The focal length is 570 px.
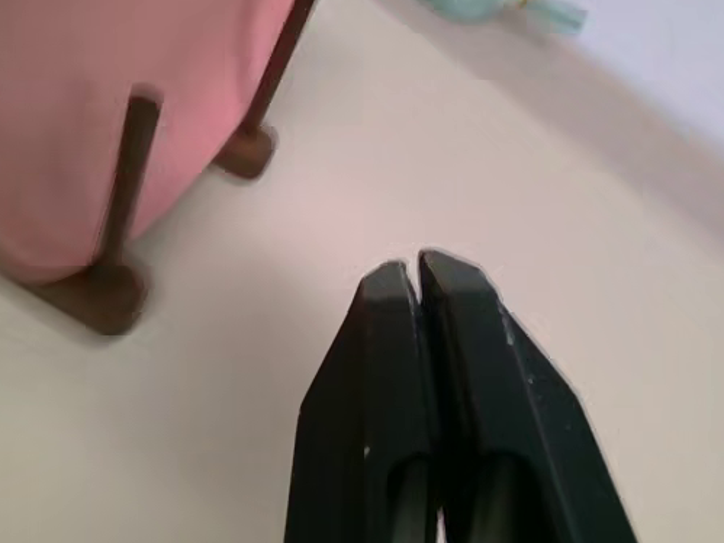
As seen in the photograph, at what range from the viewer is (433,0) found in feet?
1.534

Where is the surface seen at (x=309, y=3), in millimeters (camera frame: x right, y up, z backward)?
(-19, 101, -210)

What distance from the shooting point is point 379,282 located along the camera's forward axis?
0.083m

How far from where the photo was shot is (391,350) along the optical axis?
6.9 cm

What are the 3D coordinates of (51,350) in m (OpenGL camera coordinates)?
(-0.098, -0.025, -0.180)

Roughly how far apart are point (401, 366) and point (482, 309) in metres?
0.014

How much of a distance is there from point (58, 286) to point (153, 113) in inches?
2.97

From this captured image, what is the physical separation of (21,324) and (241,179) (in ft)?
0.346

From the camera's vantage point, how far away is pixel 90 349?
0.186m

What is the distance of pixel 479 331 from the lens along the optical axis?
0.070 meters

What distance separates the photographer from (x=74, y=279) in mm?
184

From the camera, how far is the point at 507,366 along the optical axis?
2.59 inches

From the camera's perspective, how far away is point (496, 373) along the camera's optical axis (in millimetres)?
65

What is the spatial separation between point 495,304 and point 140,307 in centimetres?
14.8

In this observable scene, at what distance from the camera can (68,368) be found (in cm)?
18.0

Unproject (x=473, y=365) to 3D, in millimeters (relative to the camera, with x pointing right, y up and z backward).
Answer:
(13, -11, -65)
